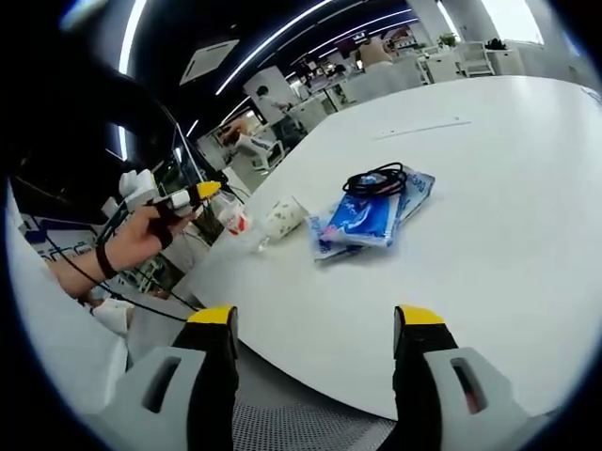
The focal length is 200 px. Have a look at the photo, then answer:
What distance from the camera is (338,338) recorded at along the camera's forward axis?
0.630ft

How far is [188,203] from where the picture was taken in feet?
0.96

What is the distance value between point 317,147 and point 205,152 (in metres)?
4.92

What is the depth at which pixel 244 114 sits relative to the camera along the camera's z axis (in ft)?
14.73

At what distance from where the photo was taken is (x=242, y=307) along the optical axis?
309mm

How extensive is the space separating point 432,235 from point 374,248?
0.08 meters

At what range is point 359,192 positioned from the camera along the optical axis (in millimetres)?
301

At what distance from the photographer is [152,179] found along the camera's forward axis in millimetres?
266

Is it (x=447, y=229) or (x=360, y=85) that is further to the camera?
(x=360, y=85)

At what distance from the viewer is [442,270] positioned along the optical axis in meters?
0.18

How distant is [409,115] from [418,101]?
148 mm

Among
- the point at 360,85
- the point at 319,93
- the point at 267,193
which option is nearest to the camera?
the point at 267,193

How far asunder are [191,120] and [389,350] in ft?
18.68

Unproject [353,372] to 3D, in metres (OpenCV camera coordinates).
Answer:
(0.042, 0.154, 0.153)

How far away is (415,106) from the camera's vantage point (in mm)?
555

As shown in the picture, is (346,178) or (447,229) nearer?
(447,229)

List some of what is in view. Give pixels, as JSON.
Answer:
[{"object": "table", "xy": [508, 235]}]

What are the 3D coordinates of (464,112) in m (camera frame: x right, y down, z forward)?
(0.428, -0.302, 0.369)
